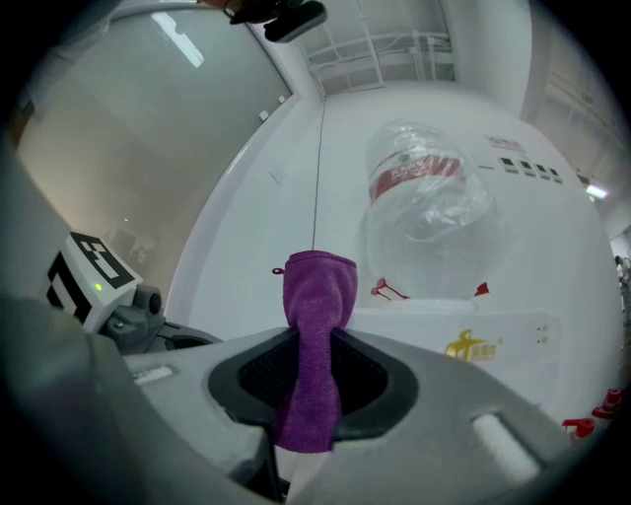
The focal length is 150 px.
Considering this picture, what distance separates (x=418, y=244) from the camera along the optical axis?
183 mm

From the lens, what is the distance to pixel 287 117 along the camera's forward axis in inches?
31.49

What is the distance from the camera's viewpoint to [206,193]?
0.450m

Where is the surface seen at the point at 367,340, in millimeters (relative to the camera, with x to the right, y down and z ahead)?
(31, 54, 80)

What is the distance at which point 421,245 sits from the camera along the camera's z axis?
0.180 meters

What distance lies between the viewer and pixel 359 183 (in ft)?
1.881

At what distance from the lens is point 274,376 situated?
0.070 m

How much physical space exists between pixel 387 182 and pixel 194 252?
561mm

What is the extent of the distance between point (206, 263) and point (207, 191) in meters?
0.265

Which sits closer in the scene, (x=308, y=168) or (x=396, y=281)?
(x=396, y=281)

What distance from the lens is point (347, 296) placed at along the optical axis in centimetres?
11.2

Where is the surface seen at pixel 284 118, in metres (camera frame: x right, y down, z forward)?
(-0.213, -0.875, 0.773)

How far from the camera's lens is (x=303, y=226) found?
1.925 feet

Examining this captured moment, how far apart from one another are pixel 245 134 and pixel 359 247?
2.451 ft

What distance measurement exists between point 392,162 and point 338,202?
1.042ft

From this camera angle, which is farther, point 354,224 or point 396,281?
point 354,224

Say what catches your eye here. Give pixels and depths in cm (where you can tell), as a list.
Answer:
- dispenser [474,335]
- cloth [316,325]: 9.5 cm
- clear water bottle [429,198]

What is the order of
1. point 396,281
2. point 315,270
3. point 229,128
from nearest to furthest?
point 315,270 < point 396,281 < point 229,128
